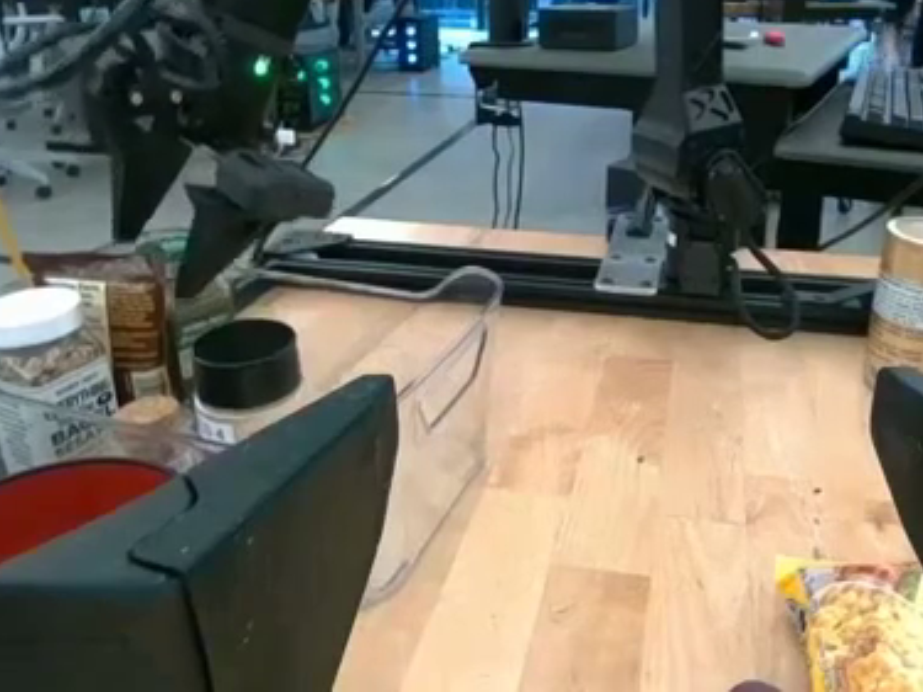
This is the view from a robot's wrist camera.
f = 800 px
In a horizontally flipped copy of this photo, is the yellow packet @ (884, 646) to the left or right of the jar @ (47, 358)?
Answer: left
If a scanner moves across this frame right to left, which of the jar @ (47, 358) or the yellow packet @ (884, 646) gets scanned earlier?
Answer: the yellow packet
